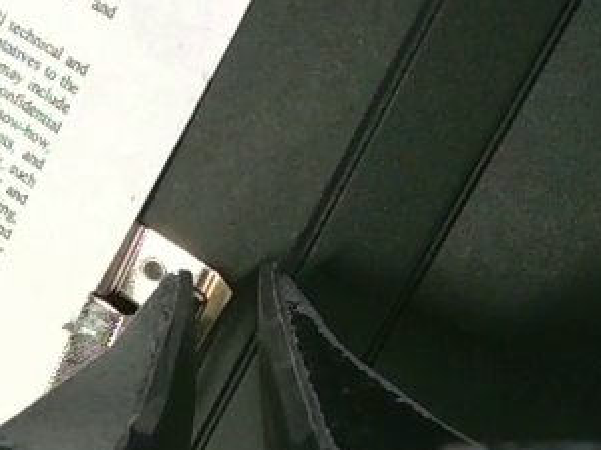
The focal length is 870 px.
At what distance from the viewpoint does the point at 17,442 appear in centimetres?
7.6

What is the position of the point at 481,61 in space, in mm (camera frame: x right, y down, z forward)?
(30, -28, 148)

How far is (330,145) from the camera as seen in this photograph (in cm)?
15.8

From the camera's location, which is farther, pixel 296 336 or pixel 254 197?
pixel 254 197

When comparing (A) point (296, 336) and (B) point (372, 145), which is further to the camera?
(B) point (372, 145)

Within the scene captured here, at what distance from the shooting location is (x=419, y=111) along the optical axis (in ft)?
0.501

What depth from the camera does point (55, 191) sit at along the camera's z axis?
6.97 inches

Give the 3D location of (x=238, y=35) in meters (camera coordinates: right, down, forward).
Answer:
(-0.012, -0.036, 0.161)

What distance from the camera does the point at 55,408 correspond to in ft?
0.287

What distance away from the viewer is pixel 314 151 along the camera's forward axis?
0.159 m

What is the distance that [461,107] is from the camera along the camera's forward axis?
0.493ft

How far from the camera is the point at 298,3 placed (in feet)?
0.515

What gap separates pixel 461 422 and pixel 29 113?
0.105 meters

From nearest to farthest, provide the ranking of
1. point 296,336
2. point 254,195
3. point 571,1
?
point 296,336 < point 571,1 < point 254,195

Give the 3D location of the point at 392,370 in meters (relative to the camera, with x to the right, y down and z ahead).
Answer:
(0.016, 0.026, 0.159)

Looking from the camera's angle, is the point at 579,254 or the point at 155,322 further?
the point at 579,254

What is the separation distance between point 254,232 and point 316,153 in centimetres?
1.9

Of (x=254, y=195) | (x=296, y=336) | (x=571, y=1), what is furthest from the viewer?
(x=254, y=195)

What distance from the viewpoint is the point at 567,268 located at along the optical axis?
0.148 metres

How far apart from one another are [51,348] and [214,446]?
40 mm

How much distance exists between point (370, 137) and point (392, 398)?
0.234 ft

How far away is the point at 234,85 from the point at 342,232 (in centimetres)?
3.4

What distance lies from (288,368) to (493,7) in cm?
7.8
